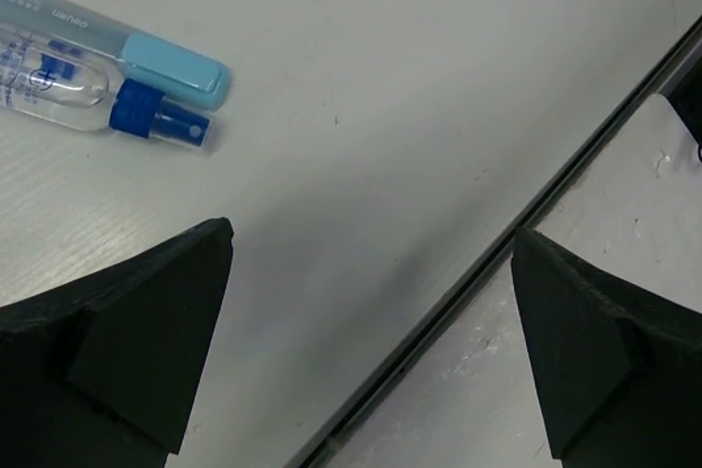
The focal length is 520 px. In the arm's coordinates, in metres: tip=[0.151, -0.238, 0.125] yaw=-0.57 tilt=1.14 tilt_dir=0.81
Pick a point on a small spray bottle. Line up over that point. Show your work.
Small spray bottle: at (47, 88)
Going straight down, the gripper lands at: (286, 259)
Gap right in the image ≈ -0.103 m
Gap up in the image ≈ 0.061 m
Image right, in the arm's axes = (cos(yaw), sin(yaw)) = (cos(-0.57), sin(-0.57)) = (0.842, -0.540)
Image up, in the arm's axes = (-sin(yaw), cos(yaw)) = (0.540, 0.842)
Move = gap right × image right + gap up × image up = -0.103 × (0.842, -0.540) + 0.061 × (0.540, 0.842) = (-0.054, 0.107) m
New position = tip + move = (0.151, -0.238) + (-0.054, 0.107) = (0.097, -0.131) m
Distance to move = √((-0.054)² + 0.107²) = 0.120 m
Already lined up (within 0.02 m)? 0.120 ≥ 0.02, so no
